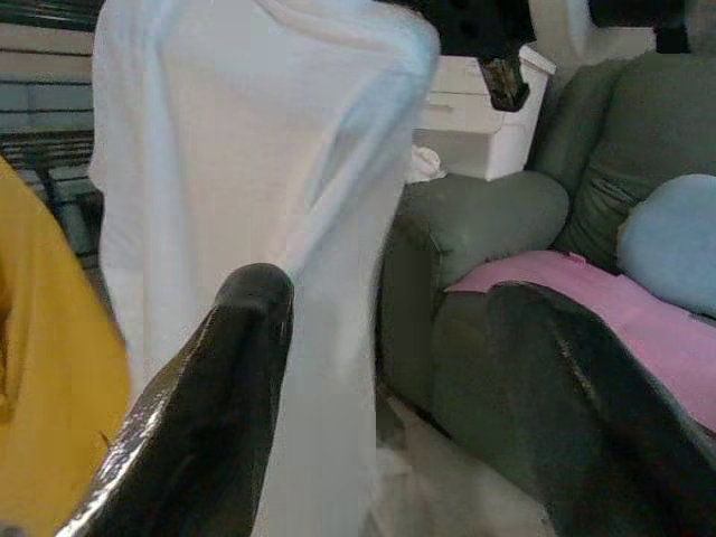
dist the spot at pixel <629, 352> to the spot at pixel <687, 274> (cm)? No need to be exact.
I'd say 100 centimeters.
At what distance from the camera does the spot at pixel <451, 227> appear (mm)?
Around 851 millimeters.
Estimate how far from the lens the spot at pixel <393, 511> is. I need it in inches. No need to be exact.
The depth is 34 inches.
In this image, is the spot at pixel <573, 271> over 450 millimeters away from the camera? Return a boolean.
true
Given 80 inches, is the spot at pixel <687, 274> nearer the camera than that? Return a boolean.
true
